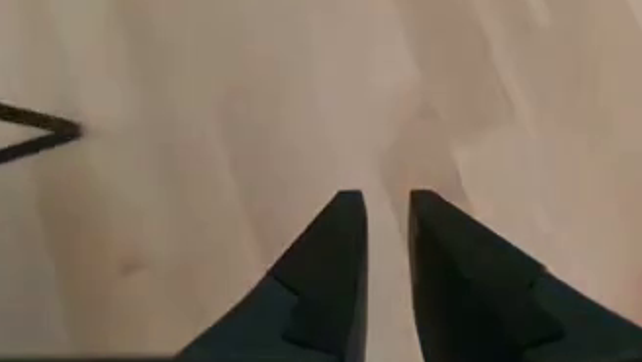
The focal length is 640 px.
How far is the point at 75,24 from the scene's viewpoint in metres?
0.47

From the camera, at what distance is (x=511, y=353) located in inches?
2.63

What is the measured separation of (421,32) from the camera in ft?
1.38

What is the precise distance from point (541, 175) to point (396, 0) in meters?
0.15

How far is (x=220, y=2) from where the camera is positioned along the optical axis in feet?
1.47

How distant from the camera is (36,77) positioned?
18.50 inches

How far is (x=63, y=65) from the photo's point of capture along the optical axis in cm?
46.7

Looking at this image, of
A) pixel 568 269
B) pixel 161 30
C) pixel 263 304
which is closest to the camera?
pixel 263 304

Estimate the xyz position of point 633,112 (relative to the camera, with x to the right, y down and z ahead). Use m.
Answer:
(0.200, -0.044, 0.394)

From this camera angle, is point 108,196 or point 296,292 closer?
point 296,292

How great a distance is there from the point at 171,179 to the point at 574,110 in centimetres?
27.6

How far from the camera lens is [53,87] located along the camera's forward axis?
0.47 metres

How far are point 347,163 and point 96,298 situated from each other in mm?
197

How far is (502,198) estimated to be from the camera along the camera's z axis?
1.327 feet

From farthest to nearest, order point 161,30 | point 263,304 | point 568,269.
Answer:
point 161,30 → point 568,269 → point 263,304

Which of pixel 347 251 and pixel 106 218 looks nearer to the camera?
pixel 347 251

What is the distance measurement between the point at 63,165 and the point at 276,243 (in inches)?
6.65

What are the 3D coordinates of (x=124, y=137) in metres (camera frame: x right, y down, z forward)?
(-0.141, -0.032, 0.453)

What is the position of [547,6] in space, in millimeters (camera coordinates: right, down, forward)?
(152, -117, 407)

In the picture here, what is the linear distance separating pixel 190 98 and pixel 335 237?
0.38 meters

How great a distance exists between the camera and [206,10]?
0.45m

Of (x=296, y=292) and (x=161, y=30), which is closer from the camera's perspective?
(x=296, y=292)

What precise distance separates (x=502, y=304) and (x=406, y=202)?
13.62 inches
